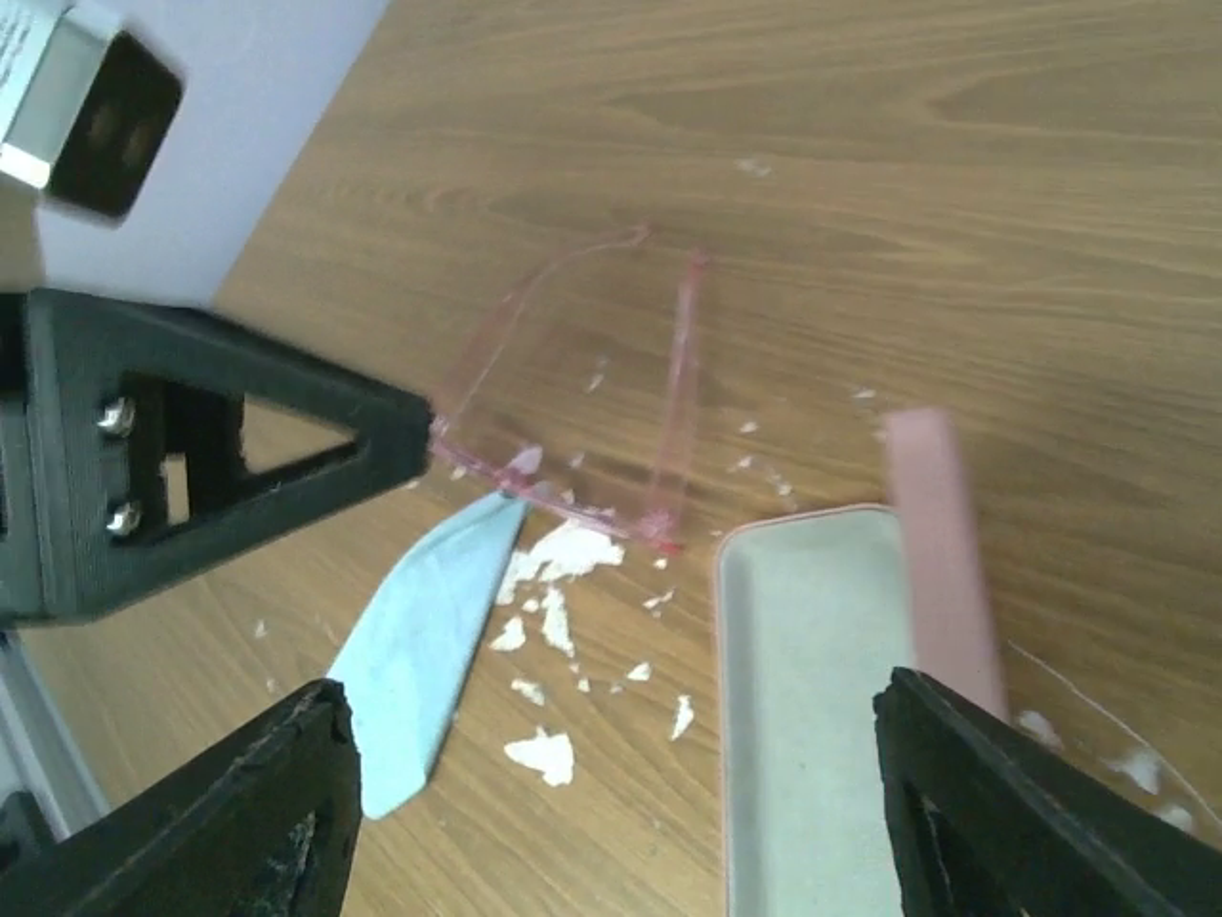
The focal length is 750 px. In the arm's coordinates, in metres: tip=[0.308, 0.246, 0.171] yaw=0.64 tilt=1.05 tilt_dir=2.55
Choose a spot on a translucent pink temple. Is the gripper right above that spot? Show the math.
Translucent pink temple: at (493, 447)
Where the gripper would land: (896, 797)
Gap right in the picture ≈ -0.163 m
Gap up in the picture ≈ 0.163 m
Picture right, in the arm's axes = (cos(yaw), sin(yaw)) = (cos(0.64), sin(0.64)) = (0.802, 0.597)
Picture up, in the arm's axes = (-sin(yaw), cos(yaw)) = (-0.597, 0.802)
Move = gap right · picture right + gap up · picture up = -0.163 · (0.802, 0.597) + 0.163 · (-0.597, 0.802) = (-0.228, 0.033) m
Target = tip + move = (0.308, 0.246) + (-0.228, 0.033) = (0.080, 0.279) m
Length of the move = √((-0.228)² + 0.033²) = 0.230 m
Lined up (within 0.02 m)? 0.230 ≥ 0.02, so no
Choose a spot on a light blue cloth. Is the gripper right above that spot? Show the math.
Light blue cloth: at (401, 667)
Where the gripper would land: (896, 797)
Gap right in the picture ≈ -0.206 m
Gap up in the picture ≈ 0.063 m
Picture right, in the arm's axes = (cos(yaw), sin(yaw)) = (cos(0.64), sin(0.64)) = (0.802, 0.597)
Picture up, in the arm's axes = (-sin(yaw), cos(yaw)) = (-0.597, 0.802)
Move = gap right · picture right + gap up · picture up = -0.206 · (0.802, 0.597) + 0.063 · (-0.597, 0.802) = (-0.203, -0.072) m
Target = tip + move = (0.308, 0.246) + (-0.203, -0.072) = (0.105, 0.174) m
Length of the move = √((-0.203)² + (-0.072)²) = 0.215 m
Lined up (within 0.02 m)? 0.215 ≥ 0.02, so no
